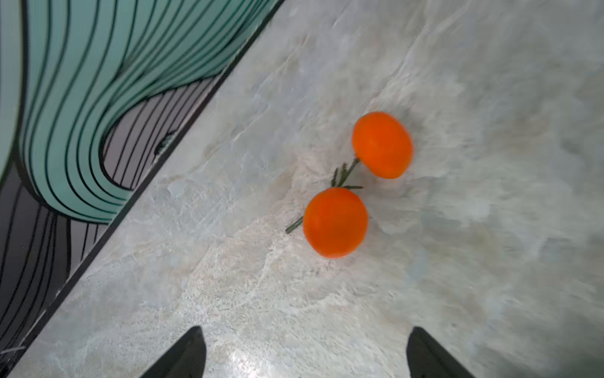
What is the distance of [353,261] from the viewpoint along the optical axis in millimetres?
180

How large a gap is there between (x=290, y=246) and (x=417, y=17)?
212mm

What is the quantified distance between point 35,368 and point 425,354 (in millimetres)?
332

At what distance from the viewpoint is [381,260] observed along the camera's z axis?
176 millimetres

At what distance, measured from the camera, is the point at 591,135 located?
16.8 cm

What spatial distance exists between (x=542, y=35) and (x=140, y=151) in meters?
0.374

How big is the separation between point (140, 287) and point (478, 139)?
11.63 inches

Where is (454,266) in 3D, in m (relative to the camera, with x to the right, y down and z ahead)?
(0.102, 0.049, 0.165)

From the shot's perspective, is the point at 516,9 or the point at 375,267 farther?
the point at 516,9

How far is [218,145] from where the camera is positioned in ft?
0.753

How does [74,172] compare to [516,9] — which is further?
[74,172]

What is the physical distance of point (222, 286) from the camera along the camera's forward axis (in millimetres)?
200

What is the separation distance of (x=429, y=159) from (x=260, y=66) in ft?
0.552

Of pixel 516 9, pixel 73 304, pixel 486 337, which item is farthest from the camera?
pixel 73 304

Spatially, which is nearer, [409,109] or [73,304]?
[409,109]

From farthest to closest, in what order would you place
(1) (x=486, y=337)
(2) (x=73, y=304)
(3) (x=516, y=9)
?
1. (2) (x=73, y=304)
2. (3) (x=516, y=9)
3. (1) (x=486, y=337)

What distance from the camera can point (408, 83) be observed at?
206 mm

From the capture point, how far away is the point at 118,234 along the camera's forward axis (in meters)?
0.235

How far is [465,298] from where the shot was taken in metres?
0.160

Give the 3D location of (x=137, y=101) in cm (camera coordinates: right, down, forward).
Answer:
(-16.0, -8.0, 24.7)

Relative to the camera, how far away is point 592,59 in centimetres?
17.7

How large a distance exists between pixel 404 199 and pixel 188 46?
0.820ft

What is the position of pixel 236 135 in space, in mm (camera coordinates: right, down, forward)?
(-59, -45, 227)
